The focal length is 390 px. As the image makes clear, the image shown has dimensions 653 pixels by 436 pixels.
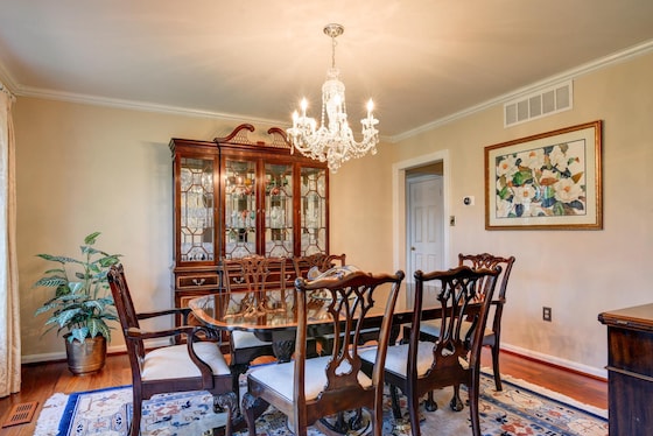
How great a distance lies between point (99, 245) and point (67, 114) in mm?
1257

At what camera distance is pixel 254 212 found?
13.3ft

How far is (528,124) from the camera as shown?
12.0ft

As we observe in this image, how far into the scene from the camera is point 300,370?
1.61m

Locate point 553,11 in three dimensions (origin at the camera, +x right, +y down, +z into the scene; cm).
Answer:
(134, -122, 238)

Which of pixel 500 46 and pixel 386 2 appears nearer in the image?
pixel 386 2

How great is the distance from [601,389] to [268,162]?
11.2ft

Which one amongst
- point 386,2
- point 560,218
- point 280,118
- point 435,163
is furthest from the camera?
point 435,163

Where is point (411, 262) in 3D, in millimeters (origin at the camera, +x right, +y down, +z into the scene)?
(1243, 666, 5772)

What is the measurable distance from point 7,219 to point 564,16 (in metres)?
4.04

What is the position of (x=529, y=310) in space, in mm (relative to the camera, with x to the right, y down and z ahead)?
(1875, 858, 3625)

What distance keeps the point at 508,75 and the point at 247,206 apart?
8.72 feet

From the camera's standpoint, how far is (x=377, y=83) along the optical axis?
3441 mm

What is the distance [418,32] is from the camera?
259 cm

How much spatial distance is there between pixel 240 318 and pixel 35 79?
2.92m

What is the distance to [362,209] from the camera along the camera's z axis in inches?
201

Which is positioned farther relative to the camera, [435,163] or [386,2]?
[435,163]

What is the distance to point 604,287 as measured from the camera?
10.1ft

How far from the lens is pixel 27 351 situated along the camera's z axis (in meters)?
3.41

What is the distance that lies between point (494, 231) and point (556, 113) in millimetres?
1183

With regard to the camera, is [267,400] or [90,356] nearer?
[267,400]

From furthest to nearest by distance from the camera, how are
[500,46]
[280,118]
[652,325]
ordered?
[280,118], [500,46], [652,325]

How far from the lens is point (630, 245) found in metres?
2.94
